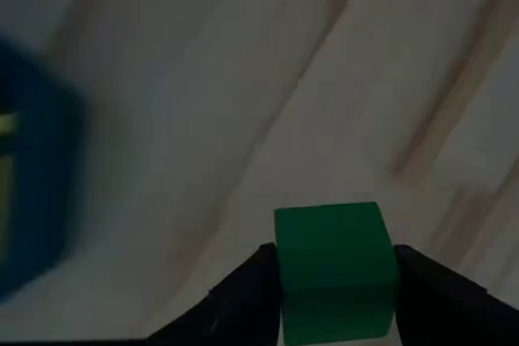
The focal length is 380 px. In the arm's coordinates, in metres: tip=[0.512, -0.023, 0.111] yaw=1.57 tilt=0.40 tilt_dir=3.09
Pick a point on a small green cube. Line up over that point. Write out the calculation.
Small green cube: pixel (331, 271)
Where the gripper would land: (337, 263)
Error right in the picture ≈ -0.003 m
Error up in the picture ≈ 0.000 m
Picture right, in the arm's axes = (cos(yaw), sin(yaw)) = (cos(1.57), sin(1.57)) = (0.001, 1.000)
Picture up, in the arm's axes = (-sin(yaw), cos(yaw)) = (-1.000, 0.001)
Move = error right · picture right + error up · picture up = -0.003 · (0.001, 1.000) + 0.000 · (-1.000, 0.001) = (0.000, -0.003) m
New position = tip + move = (0.512, -0.023) + (0.000, -0.003) = (0.512, -0.026) m
Distance to move = √(0.000² + (-0.003)²) = 0.003 m
Lined up before the move (within 0.02 m)? 0.003 < 0.02, so yes
